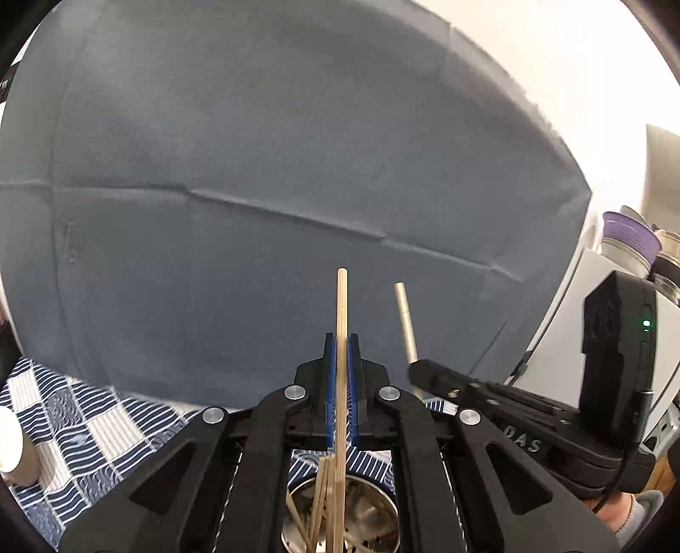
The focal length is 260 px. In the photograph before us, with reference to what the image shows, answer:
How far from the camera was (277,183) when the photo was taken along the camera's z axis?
22.7cm

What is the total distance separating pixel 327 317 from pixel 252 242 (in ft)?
0.424

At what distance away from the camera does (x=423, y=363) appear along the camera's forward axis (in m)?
0.159

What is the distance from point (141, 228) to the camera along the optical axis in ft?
0.654

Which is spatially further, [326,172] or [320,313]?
[320,313]

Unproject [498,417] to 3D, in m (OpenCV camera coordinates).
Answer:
(0.072, 0.063, 0.088)

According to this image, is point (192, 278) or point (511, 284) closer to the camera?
point (192, 278)

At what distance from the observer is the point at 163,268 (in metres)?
0.225

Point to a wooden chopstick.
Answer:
[342,323]

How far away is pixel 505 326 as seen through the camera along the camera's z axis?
0.472 metres

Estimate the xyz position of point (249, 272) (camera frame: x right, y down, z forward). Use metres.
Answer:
(-0.091, -0.005, 0.258)

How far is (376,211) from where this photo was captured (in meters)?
0.269

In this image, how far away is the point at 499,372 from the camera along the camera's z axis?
0.581 meters

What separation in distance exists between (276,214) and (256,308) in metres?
0.107

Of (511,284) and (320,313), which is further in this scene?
(511,284)

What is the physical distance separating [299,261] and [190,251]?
11.4 cm

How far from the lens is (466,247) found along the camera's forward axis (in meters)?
0.332

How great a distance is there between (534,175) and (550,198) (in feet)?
0.281
